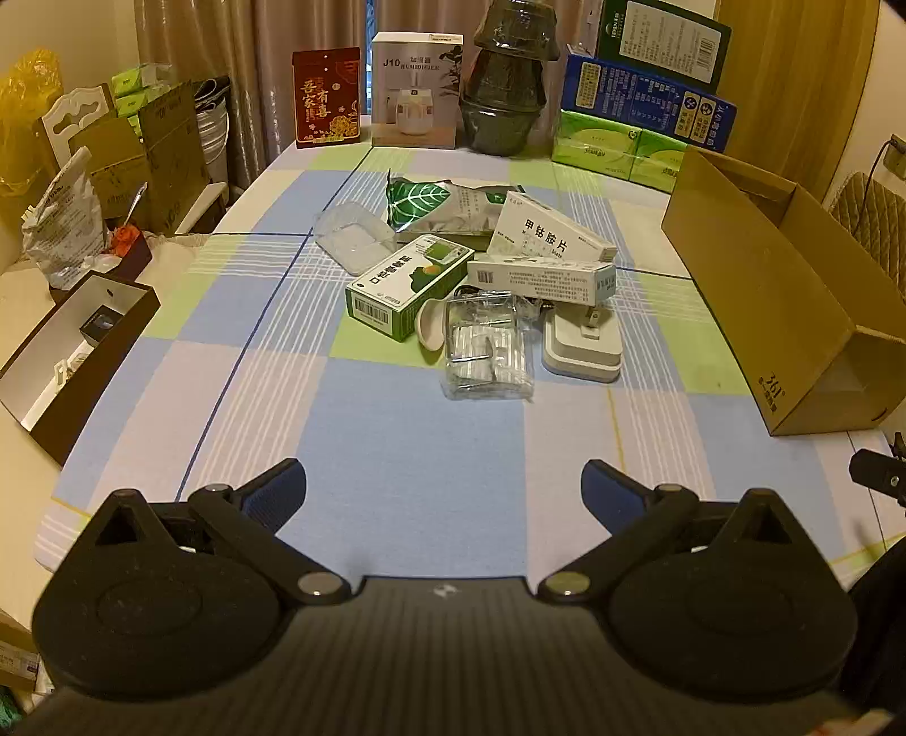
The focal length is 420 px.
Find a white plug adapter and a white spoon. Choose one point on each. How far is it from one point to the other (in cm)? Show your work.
White plug adapter: at (583, 345), depth ≈ 30.1 cm
White spoon: at (430, 328), depth ≈ 32.3 cm
Difference across the image ≈ 11.4 cm
Depth difference = 32.3 − 30.1 = 2.2 cm
Total distance = √(difference across the image² + depth difference²) = √(11.4² + 2.2²) = 11.6 cm
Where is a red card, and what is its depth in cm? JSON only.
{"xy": [327, 95], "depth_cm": 53.0}
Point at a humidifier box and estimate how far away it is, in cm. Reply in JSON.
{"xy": [416, 91], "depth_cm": 53.3}
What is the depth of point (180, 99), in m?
0.902
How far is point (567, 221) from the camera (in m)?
0.353
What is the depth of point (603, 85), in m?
0.495
